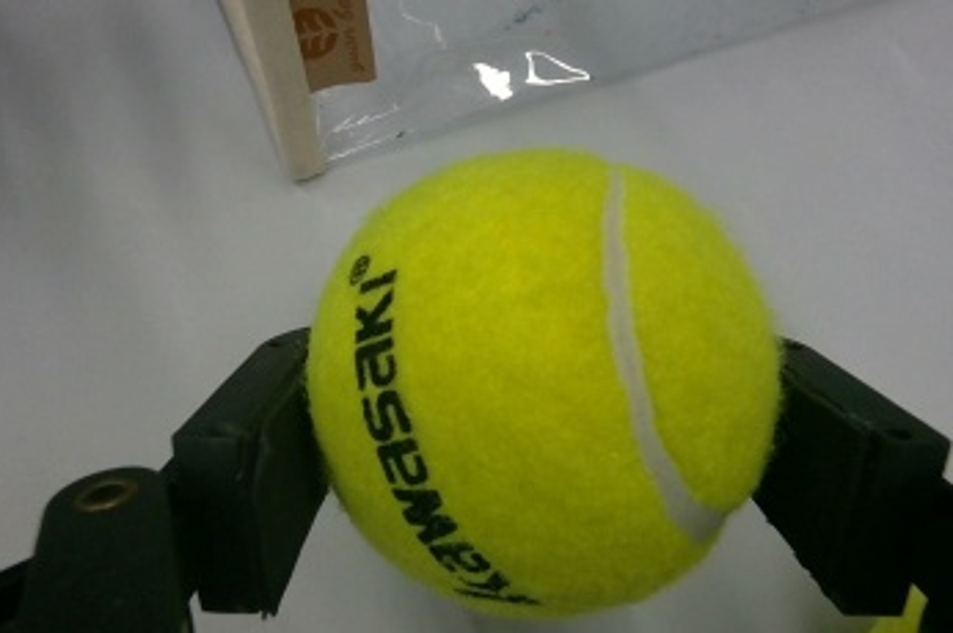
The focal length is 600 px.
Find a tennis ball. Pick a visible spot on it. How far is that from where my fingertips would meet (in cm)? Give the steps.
Where the fingertips would meet: pixel (525, 364), depth ≈ 11.2 cm
Tennis ball: pixel (546, 345), depth ≈ 5.8 cm
Forward = object depth - fingertip depth = 5.8 - 11.2 = -5.4 cm
Right of the fingertips ≈ -0.2 cm
Down from the fingertips ≈ -0.5 cm
Distance = sqrt(forward^2 + right^2 + down^2) = sqrt((-5.4)^2 + (-0.2)^2 + (-0.5)^2) = 5.4 cm
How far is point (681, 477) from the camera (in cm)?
6.0
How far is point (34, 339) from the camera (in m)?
0.159
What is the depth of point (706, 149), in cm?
18.4
